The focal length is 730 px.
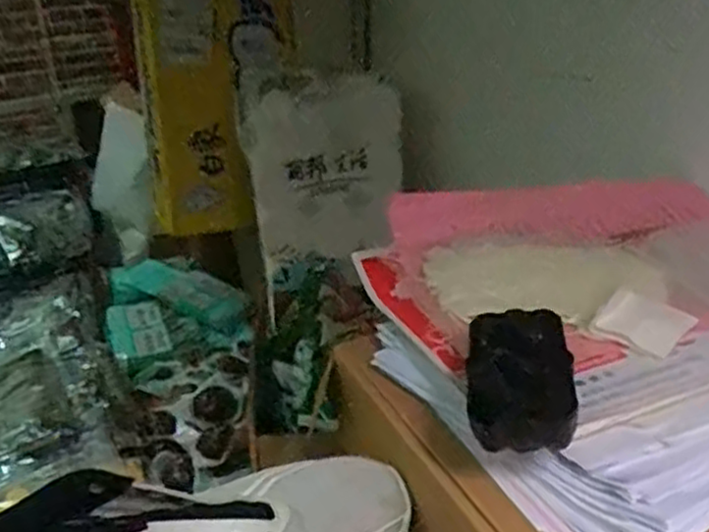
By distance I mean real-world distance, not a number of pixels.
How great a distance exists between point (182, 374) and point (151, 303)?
0.226 m

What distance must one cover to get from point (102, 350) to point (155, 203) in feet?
0.861

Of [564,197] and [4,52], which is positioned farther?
[4,52]

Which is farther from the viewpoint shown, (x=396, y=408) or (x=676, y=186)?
(x=676, y=186)

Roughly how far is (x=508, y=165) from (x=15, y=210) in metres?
1.092

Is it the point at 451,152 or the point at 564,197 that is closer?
the point at 564,197

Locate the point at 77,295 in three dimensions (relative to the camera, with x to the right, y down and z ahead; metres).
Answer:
(-0.522, 0.056, 1.379)

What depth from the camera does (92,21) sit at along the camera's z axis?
2182 mm

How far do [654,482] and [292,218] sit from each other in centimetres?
73.4

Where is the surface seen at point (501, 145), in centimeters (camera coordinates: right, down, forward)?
(22.1, -18.1, 110.5)

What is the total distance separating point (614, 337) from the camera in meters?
0.438

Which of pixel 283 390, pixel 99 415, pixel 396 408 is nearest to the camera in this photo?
pixel 396 408

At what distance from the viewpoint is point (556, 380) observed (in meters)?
0.362

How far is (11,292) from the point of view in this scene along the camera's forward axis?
141.3cm

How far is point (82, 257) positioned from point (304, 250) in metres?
0.638

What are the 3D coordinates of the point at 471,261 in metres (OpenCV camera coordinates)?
(0.083, -0.003, 0.519)

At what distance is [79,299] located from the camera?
1383 mm

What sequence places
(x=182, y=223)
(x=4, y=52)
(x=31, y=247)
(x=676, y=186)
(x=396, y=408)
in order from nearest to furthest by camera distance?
1. (x=396, y=408)
2. (x=676, y=186)
3. (x=182, y=223)
4. (x=31, y=247)
5. (x=4, y=52)

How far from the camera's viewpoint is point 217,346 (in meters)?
1.281

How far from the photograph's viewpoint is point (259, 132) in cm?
101.9

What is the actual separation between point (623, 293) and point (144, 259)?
1.117 metres

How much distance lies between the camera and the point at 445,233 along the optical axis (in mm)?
553

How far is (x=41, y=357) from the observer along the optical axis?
113.7 centimetres
